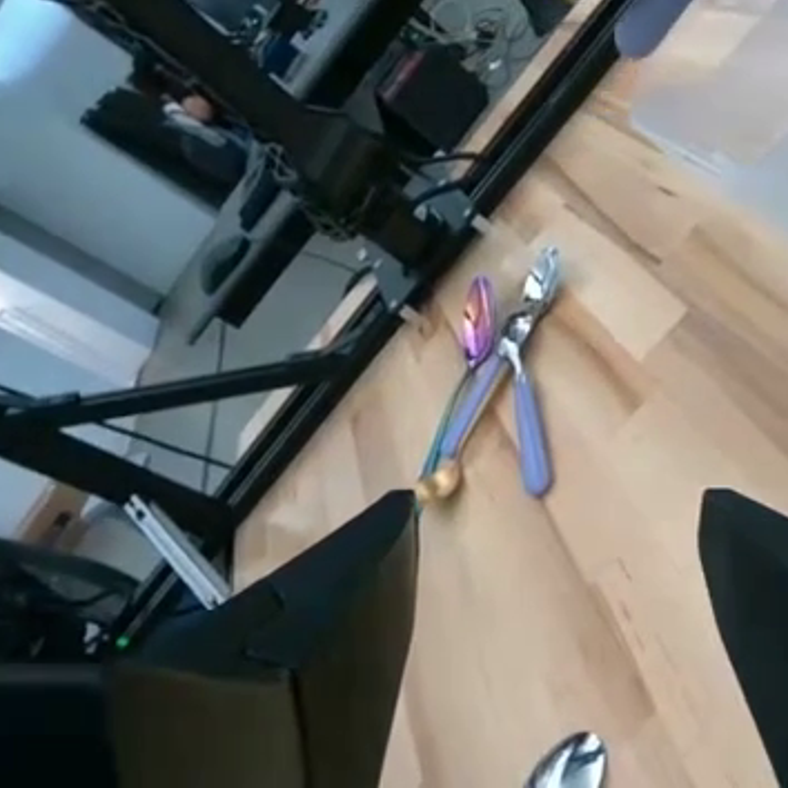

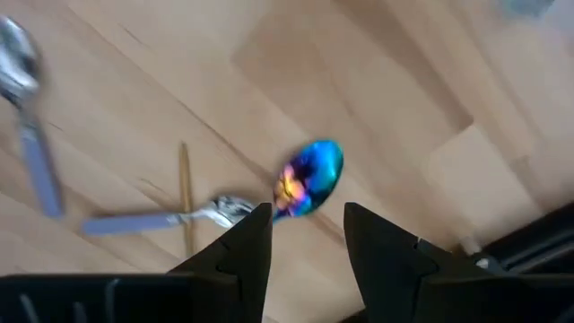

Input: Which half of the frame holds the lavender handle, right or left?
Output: left
